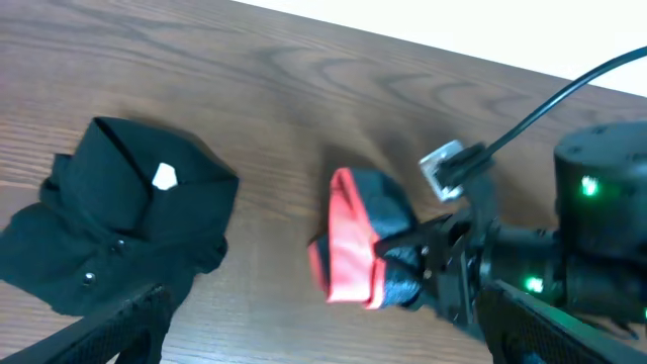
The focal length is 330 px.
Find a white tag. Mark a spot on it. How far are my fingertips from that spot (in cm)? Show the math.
Where the fingertips would meet: pixel (322, 298), depth ≈ 9.5 cm
White tag: pixel (164, 176), depth ≈ 38.9 cm
Ahead = object depth - fingertip depth = 38.9 - 9.5 = 29.4 cm
Right of the fingertips ≈ -19.1 cm
Down from the fingertips ≈ -4.1 cm
Distance = √(ahead² + right² + down²) = √(29.4² + (-19.1)² + (-4.1)²) = 35.3 cm
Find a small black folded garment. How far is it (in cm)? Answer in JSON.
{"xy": [122, 213], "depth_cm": 34.6}
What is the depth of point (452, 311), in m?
0.25
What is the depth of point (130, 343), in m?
0.08
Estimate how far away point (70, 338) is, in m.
0.06
